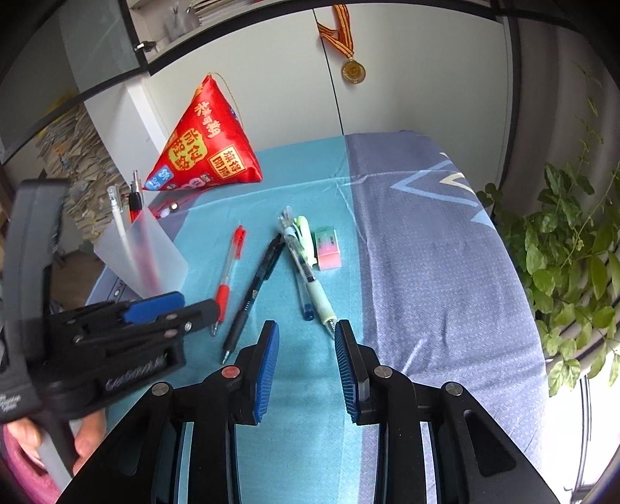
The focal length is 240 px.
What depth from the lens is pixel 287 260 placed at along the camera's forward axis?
228 millimetres

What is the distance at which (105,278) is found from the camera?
297 mm

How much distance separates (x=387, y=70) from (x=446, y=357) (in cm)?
62.1

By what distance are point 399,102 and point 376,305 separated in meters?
0.576

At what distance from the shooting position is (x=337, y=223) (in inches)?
9.66

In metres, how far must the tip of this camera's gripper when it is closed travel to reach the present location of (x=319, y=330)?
0.048

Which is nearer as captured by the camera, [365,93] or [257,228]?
[257,228]

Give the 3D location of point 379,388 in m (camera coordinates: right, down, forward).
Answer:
(0.025, 0.043, 0.073)

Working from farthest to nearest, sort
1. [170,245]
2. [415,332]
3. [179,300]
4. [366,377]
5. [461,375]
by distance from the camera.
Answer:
[170,245], [179,300], [415,332], [461,375], [366,377]

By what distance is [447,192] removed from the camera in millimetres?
239

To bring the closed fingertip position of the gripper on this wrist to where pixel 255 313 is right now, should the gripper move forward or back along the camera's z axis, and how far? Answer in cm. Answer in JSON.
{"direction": "forward", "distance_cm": 6.9}

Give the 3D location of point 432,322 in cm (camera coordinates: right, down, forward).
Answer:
(9.2, 4.2, 15.5)

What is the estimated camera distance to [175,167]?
1.012 feet

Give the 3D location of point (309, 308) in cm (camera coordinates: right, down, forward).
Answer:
(0.1, 3.4, 18.5)

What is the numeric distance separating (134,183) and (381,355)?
260 mm

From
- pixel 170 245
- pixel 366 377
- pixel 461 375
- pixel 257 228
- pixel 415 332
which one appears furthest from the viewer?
pixel 257 228

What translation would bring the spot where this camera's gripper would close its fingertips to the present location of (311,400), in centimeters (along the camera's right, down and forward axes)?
(0.2, 5.3, 1.1)

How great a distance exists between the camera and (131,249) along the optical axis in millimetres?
176

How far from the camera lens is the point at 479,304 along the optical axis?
152mm

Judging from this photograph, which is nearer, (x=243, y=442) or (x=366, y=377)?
(x=366, y=377)

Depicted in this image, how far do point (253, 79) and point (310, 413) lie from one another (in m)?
0.681

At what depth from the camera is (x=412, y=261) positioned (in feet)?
0.633

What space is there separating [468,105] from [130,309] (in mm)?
800

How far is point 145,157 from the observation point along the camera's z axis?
23.15 inches

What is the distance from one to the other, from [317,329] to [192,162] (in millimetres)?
305

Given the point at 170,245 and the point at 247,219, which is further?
the point at 247,219

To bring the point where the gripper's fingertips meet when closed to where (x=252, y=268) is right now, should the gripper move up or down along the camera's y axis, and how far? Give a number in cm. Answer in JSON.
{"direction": "up", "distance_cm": 3.4}
